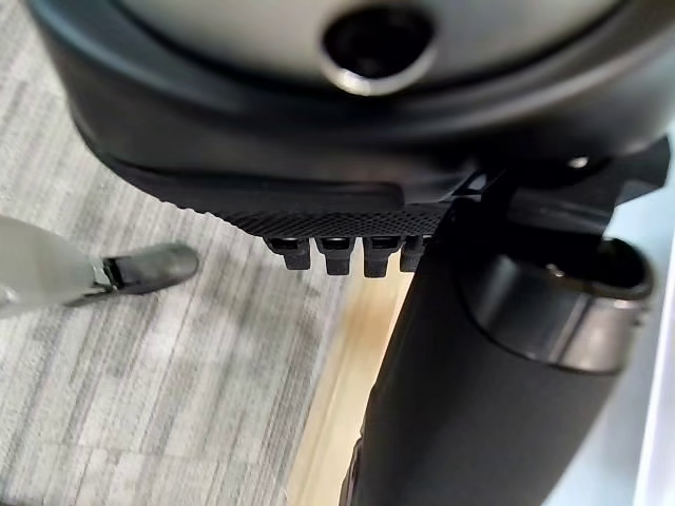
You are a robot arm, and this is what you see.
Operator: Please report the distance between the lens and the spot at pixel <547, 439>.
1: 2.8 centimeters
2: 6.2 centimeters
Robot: 2
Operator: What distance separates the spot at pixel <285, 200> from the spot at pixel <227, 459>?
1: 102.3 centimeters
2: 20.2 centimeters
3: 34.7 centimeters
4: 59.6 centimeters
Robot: 4
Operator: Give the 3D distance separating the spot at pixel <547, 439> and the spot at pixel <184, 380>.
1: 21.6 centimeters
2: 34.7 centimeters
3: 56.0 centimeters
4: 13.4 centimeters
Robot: 3
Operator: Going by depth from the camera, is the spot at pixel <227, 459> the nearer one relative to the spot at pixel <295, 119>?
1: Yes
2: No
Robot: 2
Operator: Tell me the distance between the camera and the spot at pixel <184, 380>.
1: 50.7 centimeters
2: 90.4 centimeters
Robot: 1
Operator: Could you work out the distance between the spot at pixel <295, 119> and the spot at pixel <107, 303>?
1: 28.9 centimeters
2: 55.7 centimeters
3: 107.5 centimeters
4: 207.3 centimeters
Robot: 2
